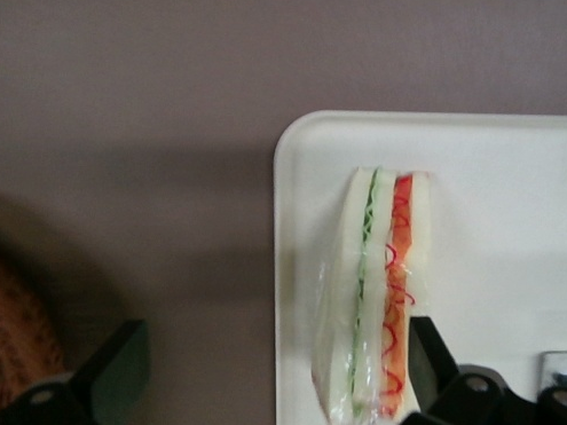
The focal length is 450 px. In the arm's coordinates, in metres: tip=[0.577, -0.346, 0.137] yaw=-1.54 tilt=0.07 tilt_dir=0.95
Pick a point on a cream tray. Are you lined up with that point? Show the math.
Cream tray: pixel (541, 228)
Going straight down, the gripper lands at: (331, 226)
Offset right in the picture ≈ 0.144 m
Offset up in the picture ≈ -0.002 m
Picture right, in the arm's axes = (cos(yaw), sin(yaw)) = (cos(-1.54), sin(-1.54)) = (0.031, -1.000)
Picture up, in the arm's axes = (-sin(yaw), cos(yaw)) = (1.000, 0.031)
Move = offset right × picture right + offset up × picture up = 0.144 × (0.031, -1.000) + (-0.002) × (1.000, 0.031) = (0.002, -0.144) m
Goal = tip + move = (0.577, -0.346) + (0.002, -0.144) = (0.579, -0.490) m
Distance to move = √(0.002² + (-0.144)²) = 0.144 m
Lined up (within 0.02 m)? 0.144 ≥ 0.02, so no
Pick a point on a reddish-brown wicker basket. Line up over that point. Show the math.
Reddish-brown wicker basket: pixel (2, 336)
Going straight down, the gripper lands at: (331, 226)
Offset right in the picture ≈ -0.194 m
Offset up in the picture ≈ -0.054 m
Picture right, in the arm's axes = (cos(yaw), sin(yaw)) = (cos(-1.54), sin(-1.54)) = (0.031, -1.000)
Picture up, in the arm's axes = (-sin(yaw), cos(yaw)) = (1.000, 0.031)
Move = offset right × picture right + offset up × picture up = -0.194 × (0.031, -1.000) + (-0.054) × (1.000, 0.031) = (-0.060, 0.192) m
Goal = tip + move = (0.577, -0.346) + (-0.060, 0.192) = (0.517, -0.154) m
Distance to move = √((-0.060)² + 0.192²) = 0.201 m
Lined up before the move (within 0.02 m)? 0.201 ≥ 0.02, so no
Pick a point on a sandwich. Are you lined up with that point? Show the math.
Sandwich: pixel (372, 291)
Going straight down, the gripper lands at: (331, 226)
Offset right in the picture ≈ 0.027 m
Offset up in the picture ≈ -0.025 m
Picture right, in the arm's axes = (cos(yaw), sin(yaw)) = (cos(-1.54), sin(-1.54)) = (0.031, -1.000)
Picture up, in the arm's axes = (-sin(yaw), cos(yaw)) = (1.000, 0.031)
Move = offset right × picture right + offset up × picture up = 0.027 × (0.031, -1.000) + (-0.025) × (1.000, 0.031) = (-0.024, -0.028) m
Goal = tip + move = (0.577, -0.346) + (-0.024, -0.028) = (0.553, -0.374) m
Distance to move = √((-0.024)² + (-0.028)²) = 0.037 m
Lined up (within 0.02 m)? 0.037 ≥ 0.02, so no
